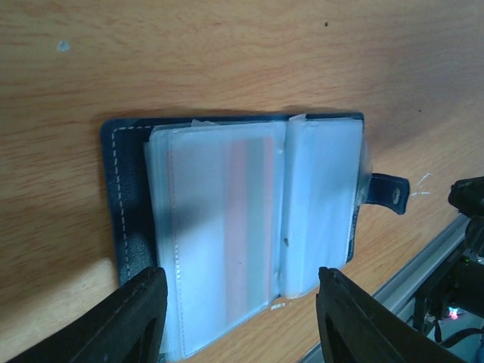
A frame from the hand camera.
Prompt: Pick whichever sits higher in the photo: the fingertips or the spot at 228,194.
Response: the spot at 228,194

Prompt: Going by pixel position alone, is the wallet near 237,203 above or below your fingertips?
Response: above

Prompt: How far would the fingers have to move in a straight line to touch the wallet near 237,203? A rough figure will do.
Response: 4 cm

